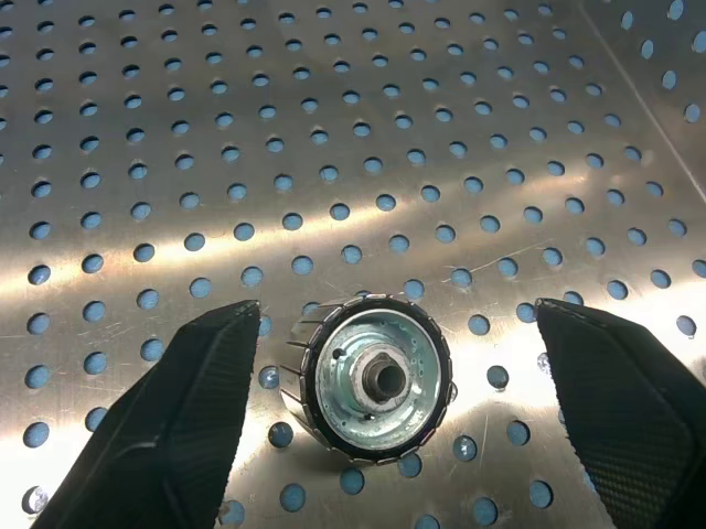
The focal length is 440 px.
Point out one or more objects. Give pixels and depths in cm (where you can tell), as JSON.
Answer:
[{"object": "metal rollers", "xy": [377, 375]}, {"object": "steel tray", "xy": [463, 99], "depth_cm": 20.3}]

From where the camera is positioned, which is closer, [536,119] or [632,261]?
[632,261]

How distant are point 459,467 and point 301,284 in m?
0.082

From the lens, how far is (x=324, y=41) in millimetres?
211

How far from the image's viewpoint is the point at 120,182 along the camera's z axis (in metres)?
0.175

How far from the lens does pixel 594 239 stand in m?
0.178

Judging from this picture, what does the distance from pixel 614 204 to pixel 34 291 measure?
23.0 centimetres

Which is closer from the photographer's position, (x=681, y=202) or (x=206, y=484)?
(x=206, y=484)

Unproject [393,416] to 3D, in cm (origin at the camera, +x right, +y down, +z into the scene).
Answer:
(1.1, 3.8, 10.7)

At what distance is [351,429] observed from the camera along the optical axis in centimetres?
10.5

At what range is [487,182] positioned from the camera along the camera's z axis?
18.5cm

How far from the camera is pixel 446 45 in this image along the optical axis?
215 millimetres

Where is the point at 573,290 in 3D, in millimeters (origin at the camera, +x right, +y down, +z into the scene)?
(87, 11, 168)

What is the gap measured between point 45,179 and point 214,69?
0.086 m

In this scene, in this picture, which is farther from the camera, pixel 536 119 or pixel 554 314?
pixel 536 119

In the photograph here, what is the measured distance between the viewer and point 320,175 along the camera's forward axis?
18.1 centimetres

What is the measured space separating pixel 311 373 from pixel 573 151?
6.37 inches

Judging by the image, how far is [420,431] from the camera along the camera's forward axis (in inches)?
4.16
